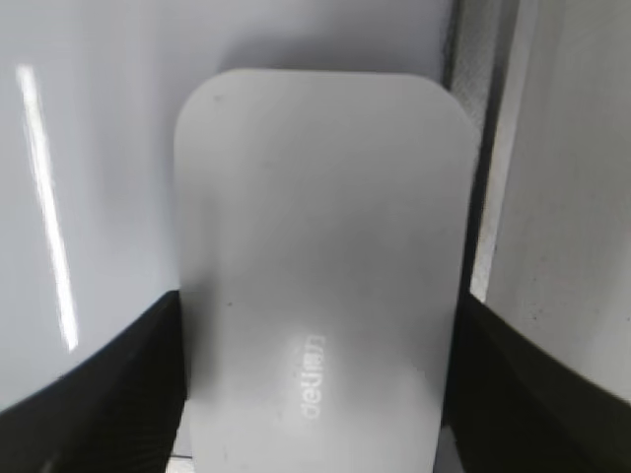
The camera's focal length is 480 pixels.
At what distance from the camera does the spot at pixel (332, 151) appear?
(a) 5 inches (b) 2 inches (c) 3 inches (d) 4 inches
d
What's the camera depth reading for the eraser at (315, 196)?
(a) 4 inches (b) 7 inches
a
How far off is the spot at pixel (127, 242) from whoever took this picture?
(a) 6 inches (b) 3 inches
a
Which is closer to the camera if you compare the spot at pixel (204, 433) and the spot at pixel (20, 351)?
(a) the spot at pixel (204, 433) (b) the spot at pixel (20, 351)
a
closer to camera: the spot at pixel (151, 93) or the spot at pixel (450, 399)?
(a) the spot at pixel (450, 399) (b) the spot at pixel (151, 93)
a
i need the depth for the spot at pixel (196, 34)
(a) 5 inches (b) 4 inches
a
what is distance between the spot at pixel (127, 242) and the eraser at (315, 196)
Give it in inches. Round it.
3 inches
